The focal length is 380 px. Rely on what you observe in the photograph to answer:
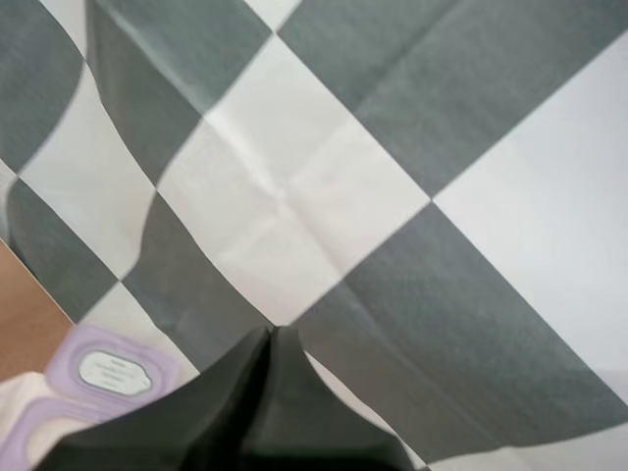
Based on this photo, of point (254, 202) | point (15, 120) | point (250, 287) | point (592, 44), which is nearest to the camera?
point (592, 44)

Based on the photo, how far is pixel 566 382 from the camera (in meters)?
0.212

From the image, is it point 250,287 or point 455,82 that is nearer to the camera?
point 455,82

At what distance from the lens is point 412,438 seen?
285mm

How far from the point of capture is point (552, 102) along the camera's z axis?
0.195m

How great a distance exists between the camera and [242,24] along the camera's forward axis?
0.843 ft

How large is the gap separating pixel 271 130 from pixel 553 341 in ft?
0.717

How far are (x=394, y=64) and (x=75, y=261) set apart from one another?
39.3cm

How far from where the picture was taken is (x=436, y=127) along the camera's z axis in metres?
0.223

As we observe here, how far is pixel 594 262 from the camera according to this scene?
0.196 meters

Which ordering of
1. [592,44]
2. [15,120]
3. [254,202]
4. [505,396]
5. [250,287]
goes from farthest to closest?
1. [15,120]
2. [250,287]
3. [254,202]
4. [505,396]
5. [592,44]

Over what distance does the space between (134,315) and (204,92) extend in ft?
0.856

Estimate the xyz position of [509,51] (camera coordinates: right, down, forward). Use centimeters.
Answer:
(10.4, -10.1, 20.2)

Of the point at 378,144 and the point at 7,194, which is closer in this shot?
the point at 378,144

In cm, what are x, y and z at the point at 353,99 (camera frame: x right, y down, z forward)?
(2.4, -8.9, 24.0)

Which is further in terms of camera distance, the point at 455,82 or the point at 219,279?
the point at 219,279

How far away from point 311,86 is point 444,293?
157 mm

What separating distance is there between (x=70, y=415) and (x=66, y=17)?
0.340m

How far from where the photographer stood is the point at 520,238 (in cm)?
21.0

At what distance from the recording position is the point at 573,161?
19.5 centimetres

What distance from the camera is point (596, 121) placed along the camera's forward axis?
18.9cm

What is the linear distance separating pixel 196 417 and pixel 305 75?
233 millimetres

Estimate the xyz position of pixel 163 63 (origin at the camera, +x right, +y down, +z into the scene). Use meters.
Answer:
(-0.118, -0.135, 0.290)
